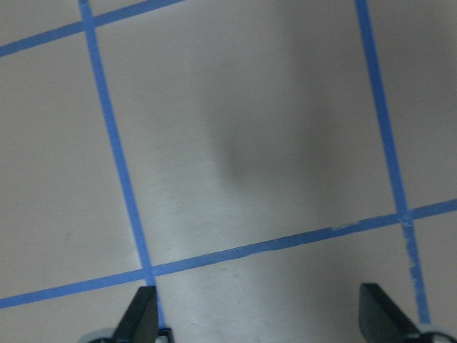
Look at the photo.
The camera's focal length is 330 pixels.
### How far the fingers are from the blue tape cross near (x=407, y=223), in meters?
0.199m.

